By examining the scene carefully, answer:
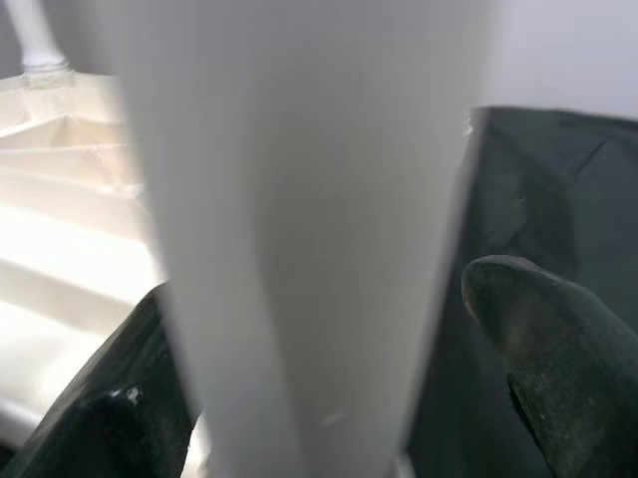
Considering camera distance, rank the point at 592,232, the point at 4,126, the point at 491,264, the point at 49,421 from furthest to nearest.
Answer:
the point at 4,126
the point at 592,232
the point at 491,264
the point at 49,421

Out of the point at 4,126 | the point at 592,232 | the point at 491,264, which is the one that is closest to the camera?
the point at 491,264

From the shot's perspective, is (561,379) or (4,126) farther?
(4,126)

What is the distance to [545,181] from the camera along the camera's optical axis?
271 millimetres

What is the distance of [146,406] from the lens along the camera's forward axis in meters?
0.06

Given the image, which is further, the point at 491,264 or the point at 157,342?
the point at 491,264

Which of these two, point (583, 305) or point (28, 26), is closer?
point (583, 305)

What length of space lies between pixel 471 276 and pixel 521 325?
24 millimetres

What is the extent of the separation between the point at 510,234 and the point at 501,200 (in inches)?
1.43

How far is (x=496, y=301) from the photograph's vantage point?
8.7 cm

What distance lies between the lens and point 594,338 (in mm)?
62

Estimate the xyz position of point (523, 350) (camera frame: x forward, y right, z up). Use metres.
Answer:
(0.077, 0.040, -0.022)

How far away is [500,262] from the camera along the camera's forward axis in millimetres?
89

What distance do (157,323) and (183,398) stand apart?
16mm

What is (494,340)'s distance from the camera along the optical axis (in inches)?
3.65

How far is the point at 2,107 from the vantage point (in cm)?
38.2

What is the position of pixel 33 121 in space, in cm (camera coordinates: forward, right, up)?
(36.1, -25.7, 10.1)

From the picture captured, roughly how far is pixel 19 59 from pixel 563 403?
53.1 centimetres

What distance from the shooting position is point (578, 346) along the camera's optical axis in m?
0.06

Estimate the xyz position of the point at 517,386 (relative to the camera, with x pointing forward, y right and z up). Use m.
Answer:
(0.080, 0.040, -0.031)

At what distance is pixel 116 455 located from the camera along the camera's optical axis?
0.194 feet
